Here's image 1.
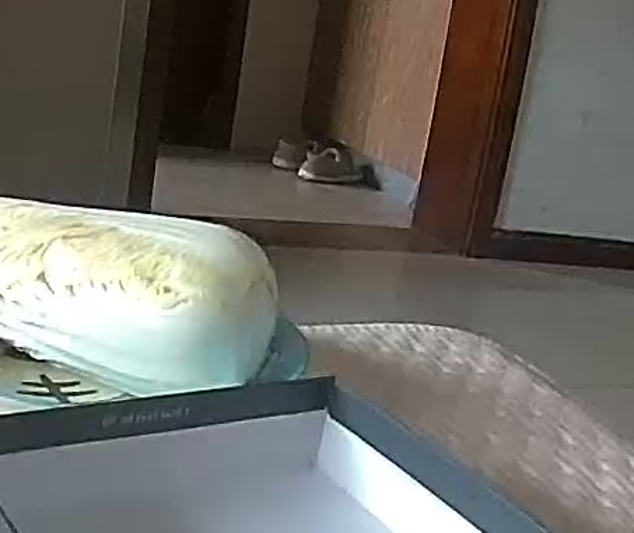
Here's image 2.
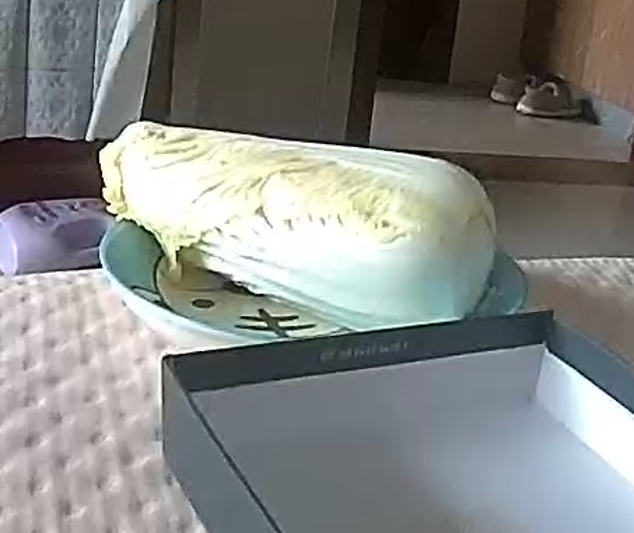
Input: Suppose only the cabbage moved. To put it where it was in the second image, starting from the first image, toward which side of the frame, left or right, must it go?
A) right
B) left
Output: A
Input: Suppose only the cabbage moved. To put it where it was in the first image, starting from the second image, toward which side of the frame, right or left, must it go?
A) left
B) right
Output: A
